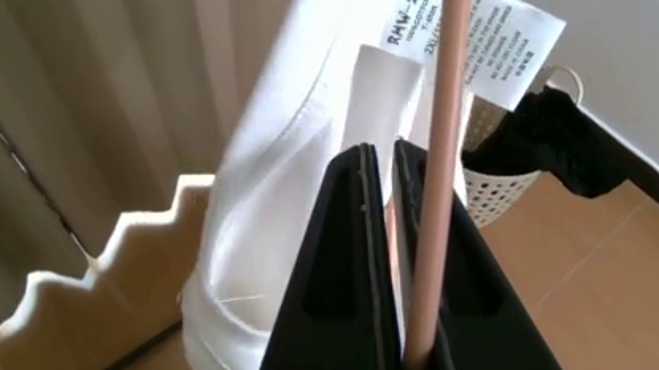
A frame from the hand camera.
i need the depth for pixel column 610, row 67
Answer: 1357 millimeters.
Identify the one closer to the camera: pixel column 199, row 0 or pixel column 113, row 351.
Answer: Pixel column 199, row 0.
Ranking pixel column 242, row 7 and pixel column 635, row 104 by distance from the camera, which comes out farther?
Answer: Pixel column 635, row 104.
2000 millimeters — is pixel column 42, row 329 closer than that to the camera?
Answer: Yes.
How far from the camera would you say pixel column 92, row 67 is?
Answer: 866 millimeters.
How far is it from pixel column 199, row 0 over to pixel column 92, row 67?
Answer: 211 millimeters.
